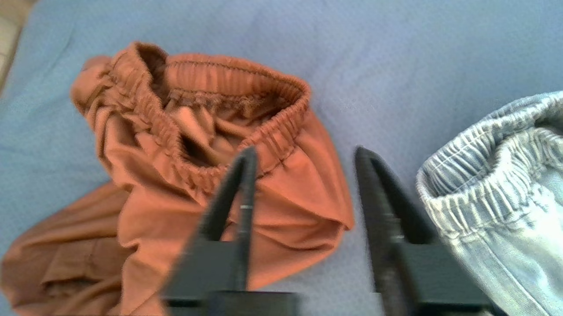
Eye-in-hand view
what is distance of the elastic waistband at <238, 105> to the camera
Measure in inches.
10.9 inches or so.
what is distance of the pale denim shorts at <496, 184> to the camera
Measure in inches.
8.3 inches or so.
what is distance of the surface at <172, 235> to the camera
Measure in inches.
10.0 inches or so.
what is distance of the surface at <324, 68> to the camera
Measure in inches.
13.1 inches or so.
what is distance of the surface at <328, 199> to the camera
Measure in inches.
9.5 inches or so.
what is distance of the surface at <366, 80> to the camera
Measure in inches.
12.8 inches or so.
